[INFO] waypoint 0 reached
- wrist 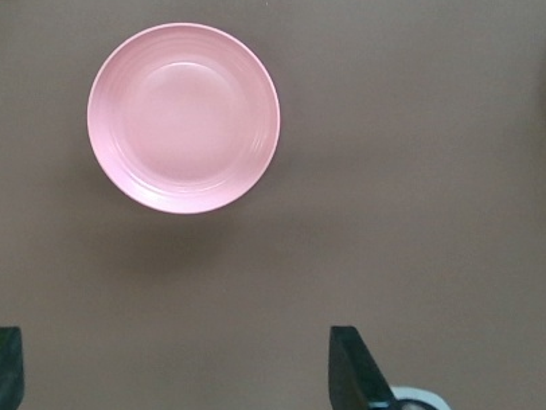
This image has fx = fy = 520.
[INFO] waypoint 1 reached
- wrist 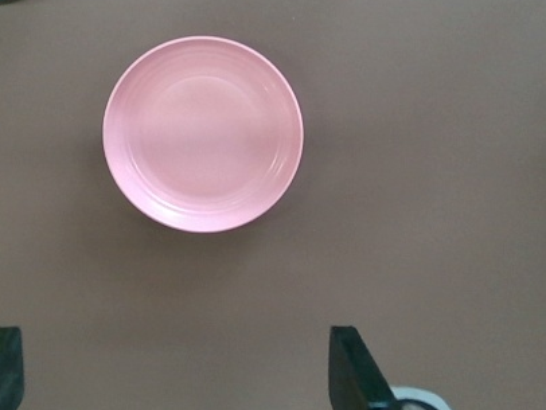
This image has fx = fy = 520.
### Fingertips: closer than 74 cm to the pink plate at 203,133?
yes

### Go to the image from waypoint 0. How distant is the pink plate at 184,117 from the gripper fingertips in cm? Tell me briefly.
Looks like 40.2 cm.

